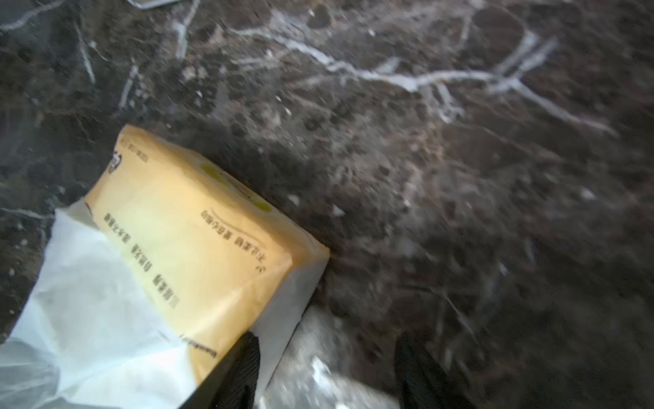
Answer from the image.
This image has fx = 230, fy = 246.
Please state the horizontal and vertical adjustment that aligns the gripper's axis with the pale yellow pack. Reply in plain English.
Shift it 47 mm to the left and 32 mm up.

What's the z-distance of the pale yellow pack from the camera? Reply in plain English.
Its depth is about 94 mm.

